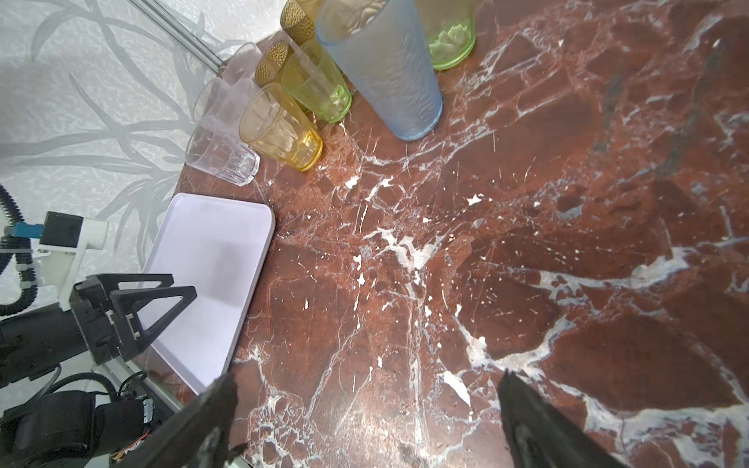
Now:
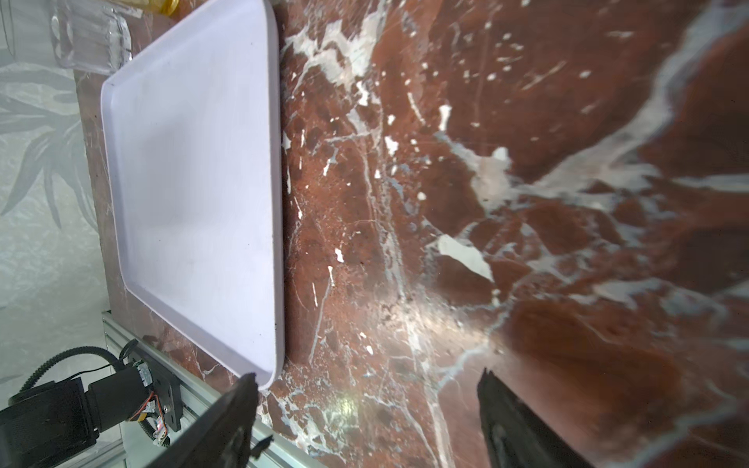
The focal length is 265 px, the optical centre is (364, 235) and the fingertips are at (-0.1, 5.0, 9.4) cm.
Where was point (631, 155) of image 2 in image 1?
[535, 363]
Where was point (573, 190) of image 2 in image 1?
[512, 370]
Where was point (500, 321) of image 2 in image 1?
[471, 431]
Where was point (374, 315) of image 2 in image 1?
[395, 409]
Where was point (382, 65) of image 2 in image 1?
[430, 270]
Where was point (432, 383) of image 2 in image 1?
[424, 465]
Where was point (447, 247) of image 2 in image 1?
[448, 379]
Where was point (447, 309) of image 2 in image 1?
[442, 416]
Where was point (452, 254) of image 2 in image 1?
[450, 383]
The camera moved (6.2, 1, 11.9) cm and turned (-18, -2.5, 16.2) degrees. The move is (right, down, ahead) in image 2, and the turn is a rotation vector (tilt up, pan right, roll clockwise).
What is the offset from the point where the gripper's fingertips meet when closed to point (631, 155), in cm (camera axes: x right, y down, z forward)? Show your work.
In image 1: (535, 363)
Lens distortion: small
Without the rotation = (535, 363) rotated by (18, 2.5, -16.2) degrees = (556, 224)
Shift in x = 556 - 631 = -75 px
Pixels from centre = 556 - 364 = 192 px
Depth = (focal length * move right - pixels from centre * move ahead) / shift = (265 * 6.2 - 192 * 11.9) / (-75) = (1643 - 2284.8) / (-75) = -641.8 / (-75) = 8.6 cm
Right of the camera: about 8.8 cm
Down from the camera: about -2.4 cm
From the fingertips = (right, down, depth) - fingertips = (8.8, -2.4, 8.6) - (-0.1, 5.0, 9.4) = (8.9, -7.4, -0.8) cm
If I closed now, would that point be between the fingertips? no
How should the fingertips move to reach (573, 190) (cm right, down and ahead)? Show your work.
In image 1: (512, 370)
Lens distortion: small, but non-square pixels can throw off triangulation
Depth: about 9.4 cm
Right of the camera = (x - centre x) * depth / focal length = (573 - 364) * 9.4 / 265 = 7.4 cm
Down from the camera = (y - centre y) * depth / focal length = (190 - 235) * 9.4 / 265 = -1.6 cm
From the fingertips = (right, down, depth) - fingertips = (7.4, -1.6, 9.4) - (-0.1, 5.0, 9.4) = (7.5, -6.6, 0.0) cm
If I closed now, would that point be between the fingertips? no
